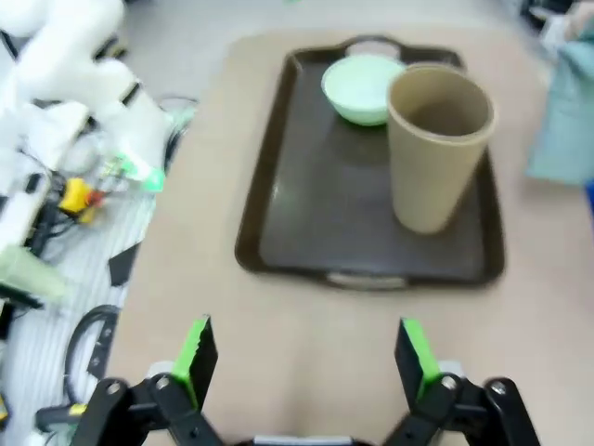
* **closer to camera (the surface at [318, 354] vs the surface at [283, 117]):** the surface at [318, 354]
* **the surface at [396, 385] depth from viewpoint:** 289 mm
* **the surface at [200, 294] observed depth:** 378 mm
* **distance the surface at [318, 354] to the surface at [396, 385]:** 83 mm
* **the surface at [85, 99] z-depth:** 483 mm
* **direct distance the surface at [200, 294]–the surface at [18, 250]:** 448 mm
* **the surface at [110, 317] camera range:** 537 mm
